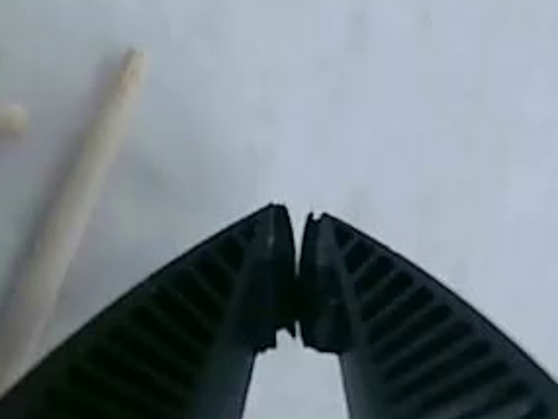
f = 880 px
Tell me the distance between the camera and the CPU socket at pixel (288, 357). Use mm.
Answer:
The camera can't see the CPU socket from here.
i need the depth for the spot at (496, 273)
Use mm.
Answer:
177mm, roughly.
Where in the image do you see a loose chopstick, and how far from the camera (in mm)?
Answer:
(57, 243), 151mm
